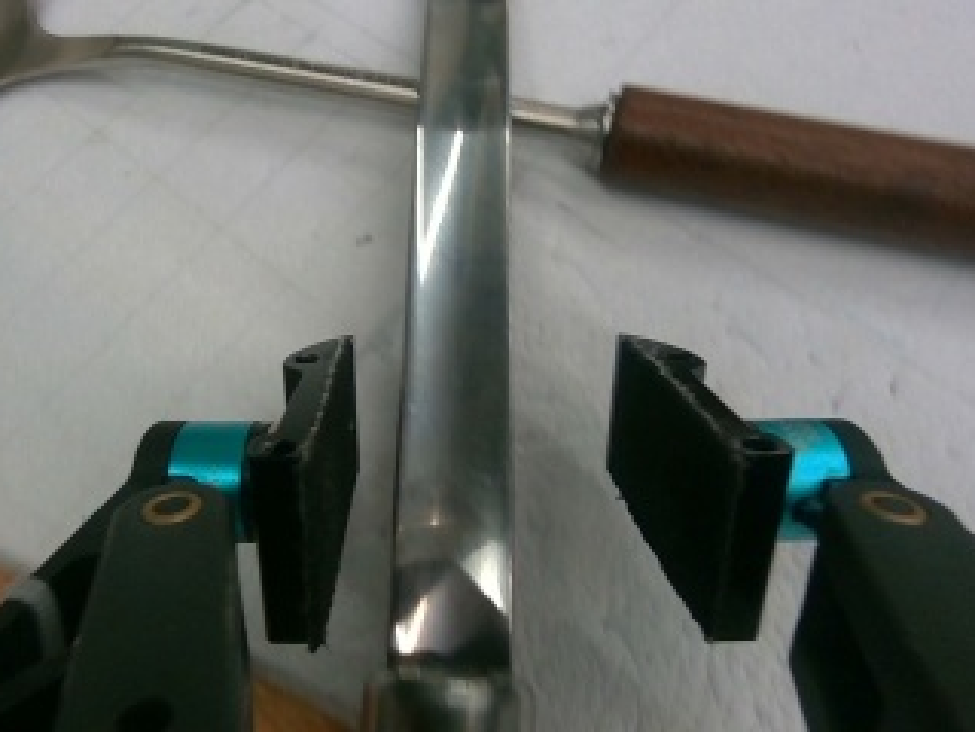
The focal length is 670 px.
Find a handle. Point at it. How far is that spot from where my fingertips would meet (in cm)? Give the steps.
Where the fingertips would meet: at (470, 402), depth ≈ 11.2 cm
Handle: at (967, 202), depth ≈ 10.7 cm
Ahead = object depth - fingertip depth = 10.7 - 11.2 = -0.5 cm
Right of the fingertips ≈ 8.1 cm
Down from the fingertips ≈ -3.3 cm
Distance = sqrt(ahead^2 + right^2 + down^2) = sqrt((-0.5)^2 + 8.1^2 + (-3.3)^2) = 8.8 cm
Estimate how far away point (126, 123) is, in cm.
14.3
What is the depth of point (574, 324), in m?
0.12
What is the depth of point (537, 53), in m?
0.14
